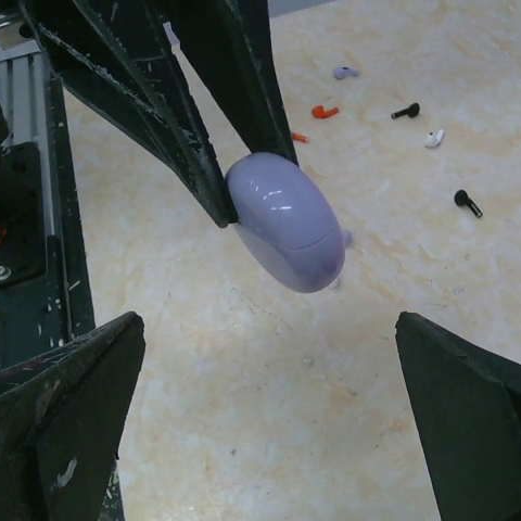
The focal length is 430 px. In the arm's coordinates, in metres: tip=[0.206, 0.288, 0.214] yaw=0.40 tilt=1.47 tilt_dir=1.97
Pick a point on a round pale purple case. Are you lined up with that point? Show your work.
Round pale purple case: pixel (288, 227)
Spot straight below the gripper: (288, 444)
Error right in the image ≈ 0.007 m
Error up in the image ≈ 0.008 m
Image right, in the arm's axes = (cos(yaw), sin(yaw)) = (cos(0.40), sin(0.40)) = (0.921, 0.389)
Image up, in the arm's axes = (-sin(yaw), cos(yaw)) = (-0.389, 0.921)
Move = error right × image right + error up × image up = 0.007 × (0.921, 0.389) + 0.008 × (-0.389, 0.921) = (0.003, 0.010) m
Goal = tip + move = (0.206, 0.288) + (0.003, 0.010) = (0.209, 0.298) m
Length of the move = √(0.003² + 0.010²) = 0.010 m
Lined up (within 0.02 m)? 0.010 < 0.02, so yes
